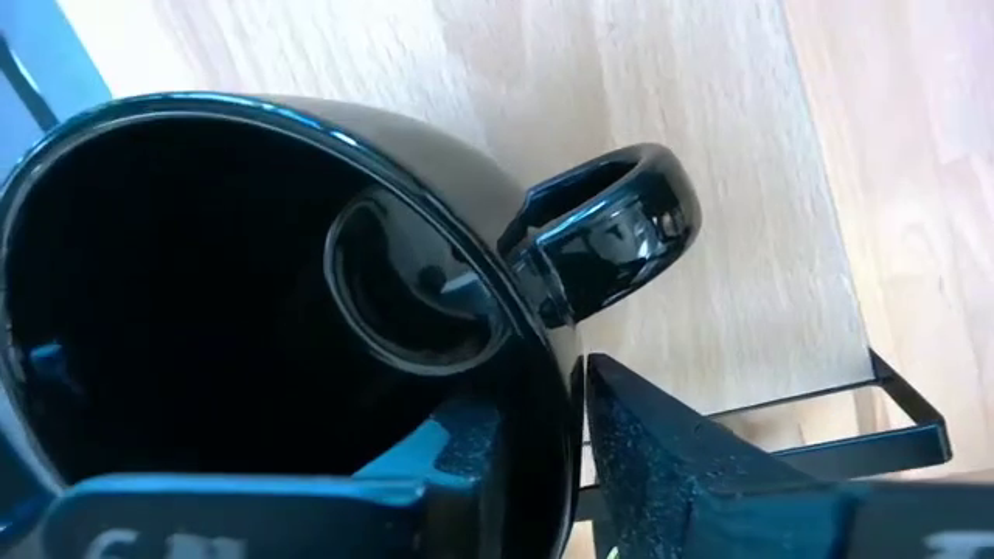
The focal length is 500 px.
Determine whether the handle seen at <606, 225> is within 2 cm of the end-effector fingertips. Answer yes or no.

no

